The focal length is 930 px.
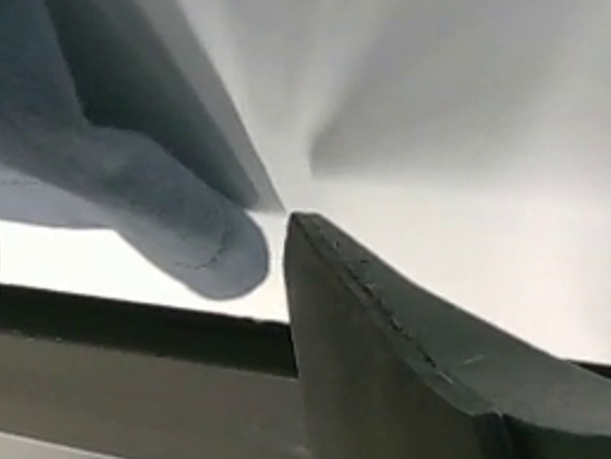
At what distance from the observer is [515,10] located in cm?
13.2

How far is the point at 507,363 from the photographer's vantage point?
93mm

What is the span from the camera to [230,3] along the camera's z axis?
0.139m

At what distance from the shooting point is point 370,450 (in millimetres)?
109

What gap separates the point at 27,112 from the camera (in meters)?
0.138
